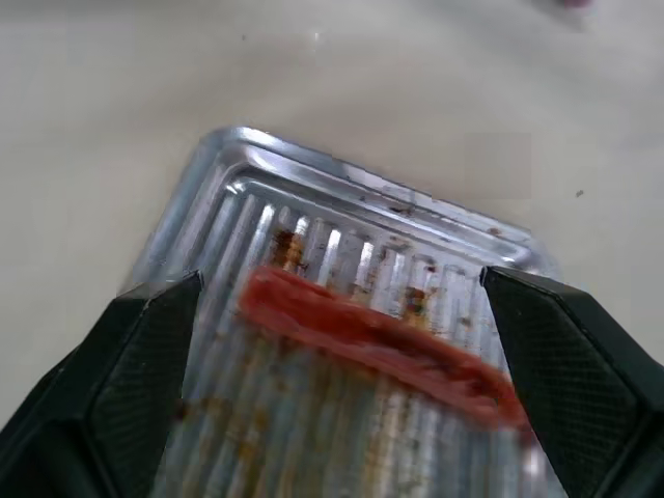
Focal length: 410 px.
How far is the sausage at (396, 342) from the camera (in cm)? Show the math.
Physical span ≈ 1.7 cm
Edge pixels: (383, 373), (405, 324)
Span in pixels = √((405 − 383)² + (373 − 324)²) = 54 px
Depth = focal length × physical span ÷ span in pixels = 410 × 1.7 ÷ 54 = 12.9 cm
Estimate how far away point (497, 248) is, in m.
0.161
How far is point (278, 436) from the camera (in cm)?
12.1
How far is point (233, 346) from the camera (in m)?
0.128
